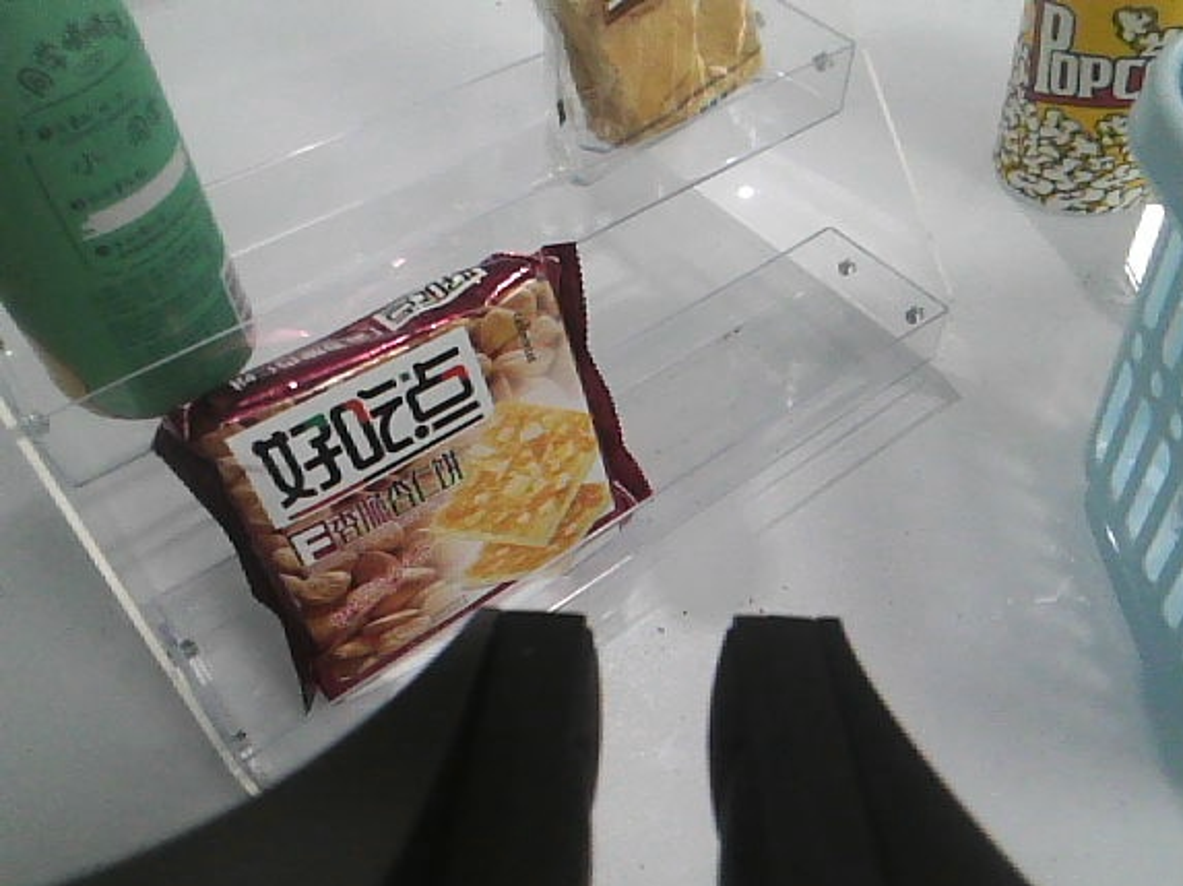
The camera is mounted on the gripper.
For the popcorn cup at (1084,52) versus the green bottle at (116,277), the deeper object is the popcorn cup.
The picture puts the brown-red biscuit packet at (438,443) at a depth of thirty-three centimetres.
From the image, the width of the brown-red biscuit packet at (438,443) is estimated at thirteen centimetres.
